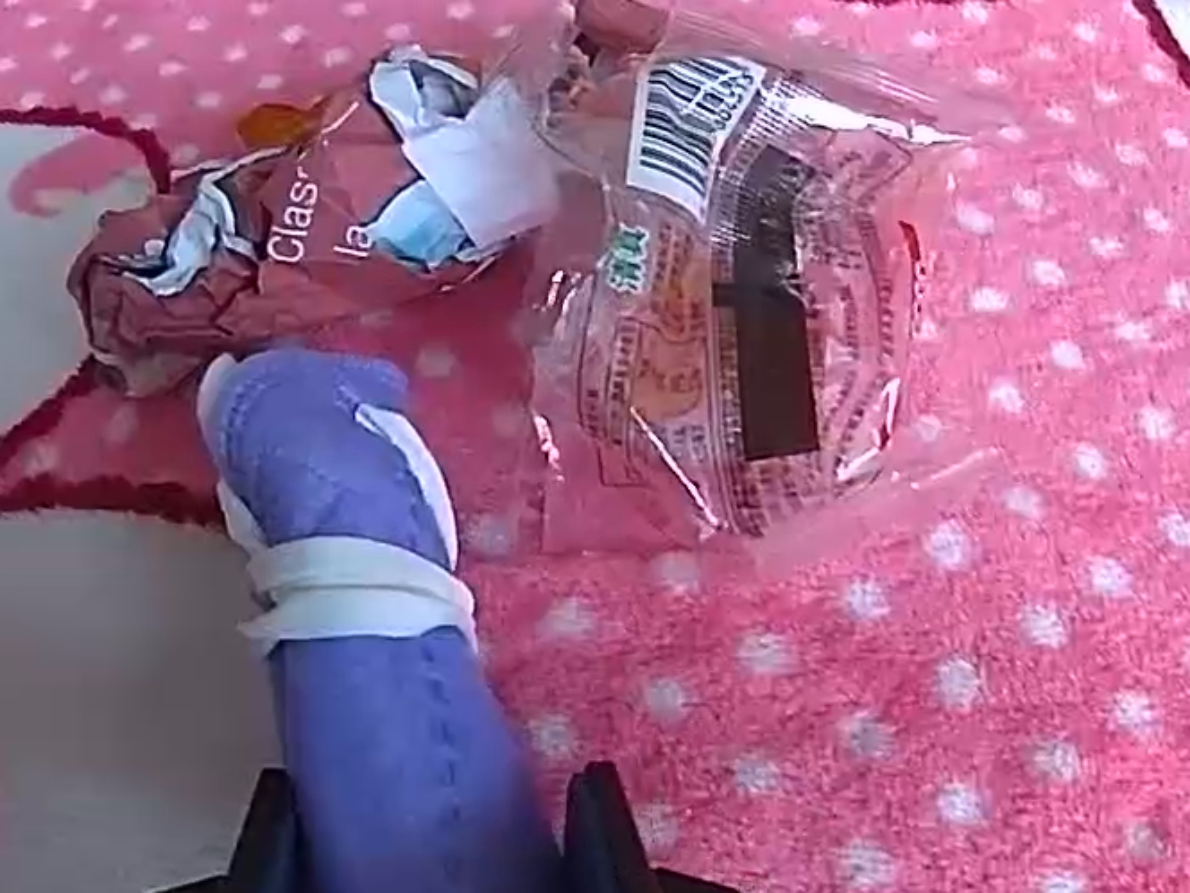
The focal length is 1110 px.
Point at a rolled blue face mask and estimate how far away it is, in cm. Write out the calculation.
Location: (395, 723)
Edge pixels: (282, 742), (493, 694)
Span in pixels = √((493 - 282)² + (742 - 694)²) = 216 px
Actual span ≈ 2.4 cm
Depth = focal length · actual span / span in pixels = 1110 · 2.4 / 216 = 12.3 cm
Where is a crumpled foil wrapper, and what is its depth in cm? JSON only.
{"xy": [271, 241], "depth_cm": 16.2}
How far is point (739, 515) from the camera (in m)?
0.139
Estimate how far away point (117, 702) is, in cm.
15.7
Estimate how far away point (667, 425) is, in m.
0.138
